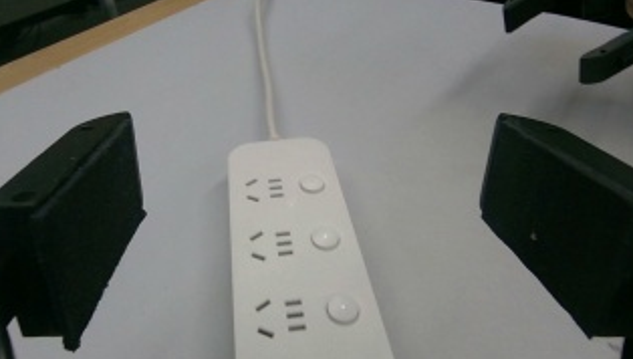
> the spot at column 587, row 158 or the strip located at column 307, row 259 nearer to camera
The spot at column 587, row 158 is closest.
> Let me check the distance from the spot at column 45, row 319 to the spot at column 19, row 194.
2.2 cm or so.
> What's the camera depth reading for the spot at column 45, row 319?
It's 7.1 cm away.
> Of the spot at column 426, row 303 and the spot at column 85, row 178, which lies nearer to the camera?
The spot at column 85, row 178 is closer to the camera.
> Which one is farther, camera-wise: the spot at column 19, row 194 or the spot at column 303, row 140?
The spot at column 303, row 140, it's more distant.
